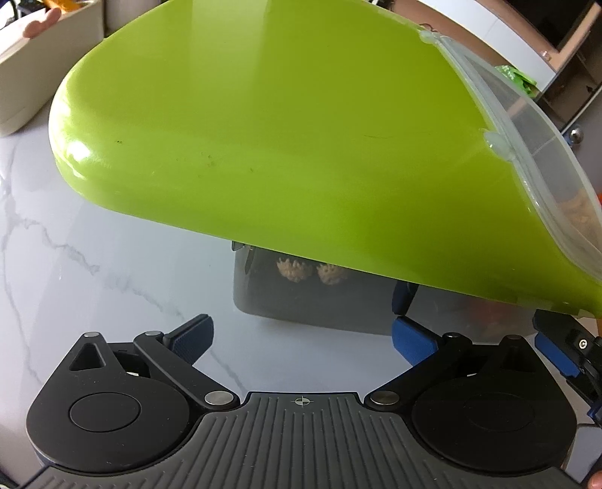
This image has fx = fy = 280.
Point to the white marble table. Return JSON.
Answer: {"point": [94, 245]}
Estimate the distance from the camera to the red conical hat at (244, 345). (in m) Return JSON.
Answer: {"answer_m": null}
Estimate the camera's range to point (160, 365). (in m) Return JSON.
Answer: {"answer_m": 0.072}
Give the depth of point (329, 157) relative to the camera. (in m) Return JSON.
Answer: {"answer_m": 0.077}
